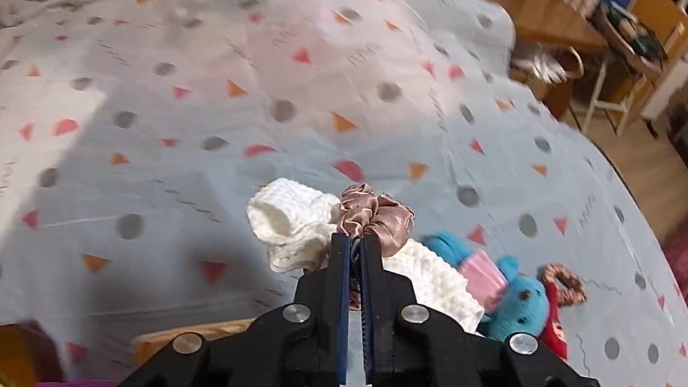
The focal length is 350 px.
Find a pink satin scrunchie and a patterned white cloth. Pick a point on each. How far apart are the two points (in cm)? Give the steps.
Pink satin scrunchie: at (365, 211), depth ≈ 13.4 cm
Patterned white cloth: at (292, 216), depth ≈ 13.2 cm
Offset in the image plane ≈ 2.8 cm
Depth offset = 13.4 - 13.2 = 0.2 cm
Straight-line distance = √(offset in the image plane² + depth offset²) = √(2.8² + 0.2²) = 2.8 cm
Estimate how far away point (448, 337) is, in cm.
6.6
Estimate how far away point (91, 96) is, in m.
0.387
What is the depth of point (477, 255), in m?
0.342
